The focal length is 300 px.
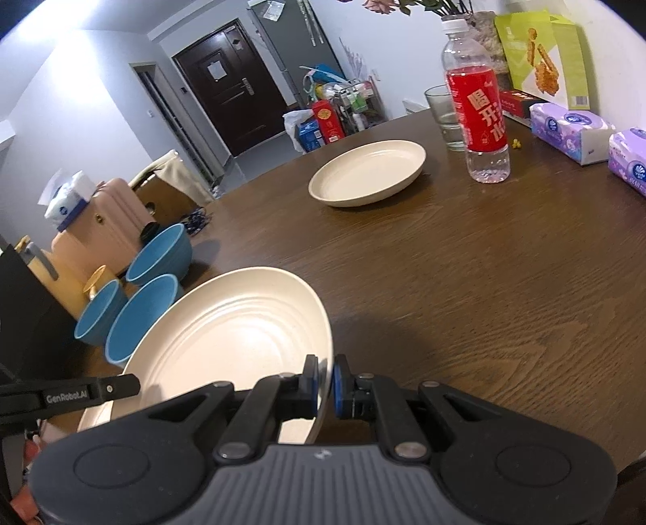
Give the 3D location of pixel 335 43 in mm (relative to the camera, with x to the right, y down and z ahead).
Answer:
(96, -2274, 2061)

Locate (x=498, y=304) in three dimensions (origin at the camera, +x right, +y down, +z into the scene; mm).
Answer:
(157, 13, 239)

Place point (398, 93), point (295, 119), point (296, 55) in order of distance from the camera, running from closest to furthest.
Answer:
1. point (398, 93)
2. point (295, 119)
3. point (296, 55)

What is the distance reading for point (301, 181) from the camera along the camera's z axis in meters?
0.60

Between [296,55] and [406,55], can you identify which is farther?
[296,55]

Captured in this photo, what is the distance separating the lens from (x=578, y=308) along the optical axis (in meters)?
0.20

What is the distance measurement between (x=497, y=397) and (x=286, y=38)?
10.868ft

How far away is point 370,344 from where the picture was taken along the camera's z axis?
0.27 meters

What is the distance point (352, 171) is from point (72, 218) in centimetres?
71.5

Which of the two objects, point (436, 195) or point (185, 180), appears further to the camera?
point (185, 180)

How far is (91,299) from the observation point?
0.52 meters

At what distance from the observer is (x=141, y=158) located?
7.689 feet

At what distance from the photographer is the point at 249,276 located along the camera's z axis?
0.717ft

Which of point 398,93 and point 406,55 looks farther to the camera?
point 398,93

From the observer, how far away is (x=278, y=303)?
0.20m

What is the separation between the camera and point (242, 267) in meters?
0.46

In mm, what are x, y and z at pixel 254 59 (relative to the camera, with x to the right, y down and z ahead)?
(-1100, -3635, 3597)

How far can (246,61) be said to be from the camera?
141.71 inches

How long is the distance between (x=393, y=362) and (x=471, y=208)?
22.5cm

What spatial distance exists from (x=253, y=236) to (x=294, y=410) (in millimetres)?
455

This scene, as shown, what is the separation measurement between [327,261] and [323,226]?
0.08 metres

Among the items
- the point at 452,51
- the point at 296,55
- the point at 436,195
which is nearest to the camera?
the point at 452,51

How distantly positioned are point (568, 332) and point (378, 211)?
293 millimetres
